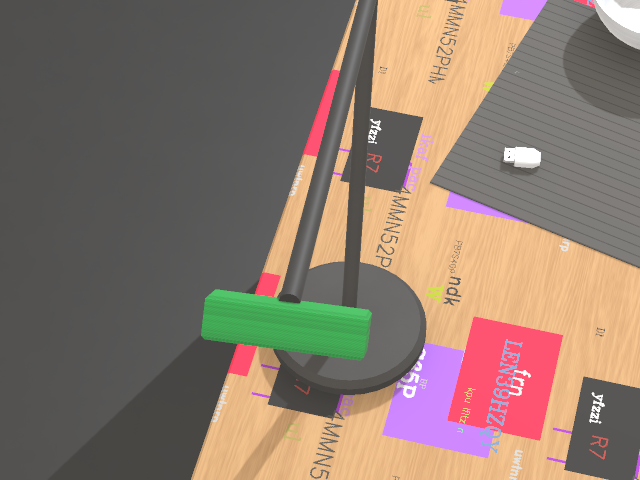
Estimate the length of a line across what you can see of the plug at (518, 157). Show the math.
Physical size ≈ 3.1 cm
Endpoints: (504, 157), (540, 157)
Apparent size = 540 - 504 = 36 px
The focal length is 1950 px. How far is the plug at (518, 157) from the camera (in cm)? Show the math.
Depth = focal length × physical size / apparent size = 1950 × 3.1 / 36 = 167.9 cm
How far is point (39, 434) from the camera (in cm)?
227.2
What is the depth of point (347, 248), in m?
1.484
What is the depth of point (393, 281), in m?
1.559
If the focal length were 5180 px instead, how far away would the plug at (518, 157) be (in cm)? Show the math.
Depth = focal length × physical size / apparent size = 5180 × 3.1 / 36 = 446.1 cm
